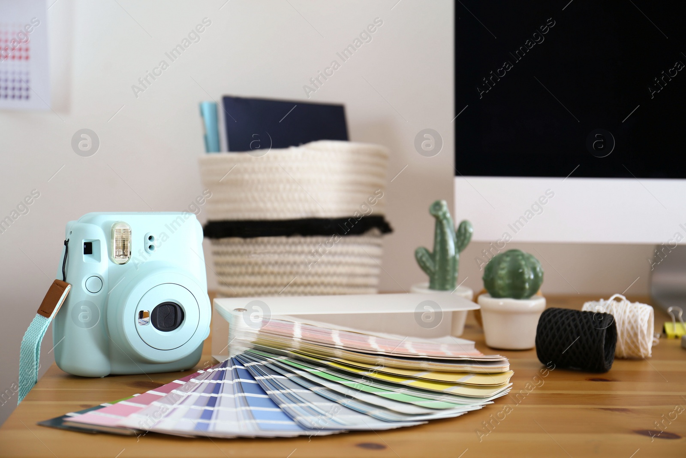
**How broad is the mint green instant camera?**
approx. 0.121 metres

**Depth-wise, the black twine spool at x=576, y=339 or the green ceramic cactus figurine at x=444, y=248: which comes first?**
the black twine spool

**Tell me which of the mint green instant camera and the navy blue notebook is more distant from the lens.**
the navy blue notebook

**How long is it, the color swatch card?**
approx. 0.321 metres

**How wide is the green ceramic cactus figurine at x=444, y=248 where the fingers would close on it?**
approx. 0.048 metres

